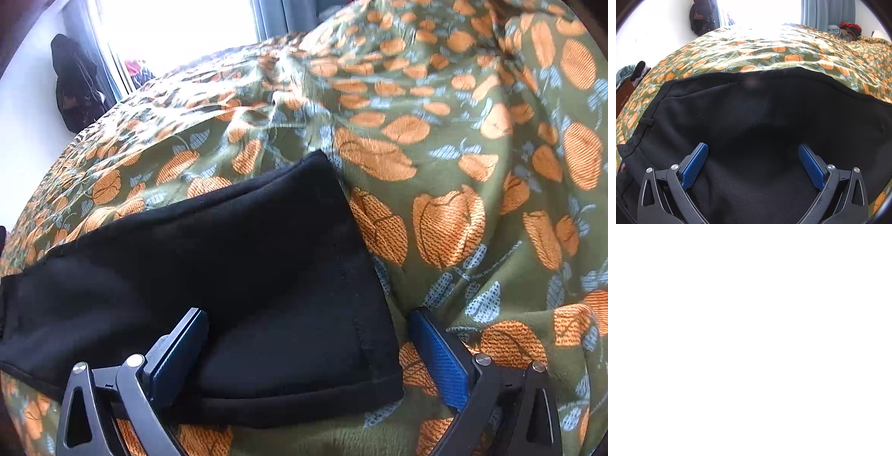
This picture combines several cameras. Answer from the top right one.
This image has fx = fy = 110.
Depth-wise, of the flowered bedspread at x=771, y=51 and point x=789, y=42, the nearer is the flowered bedspread at x=771, y=51.
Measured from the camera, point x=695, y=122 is 11 centimetres away.
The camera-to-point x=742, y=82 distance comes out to 14 centimetres.
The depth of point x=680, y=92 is 14 centimetres.
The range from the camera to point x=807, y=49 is 23 centimetres.
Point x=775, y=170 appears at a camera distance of 8 centimetres.
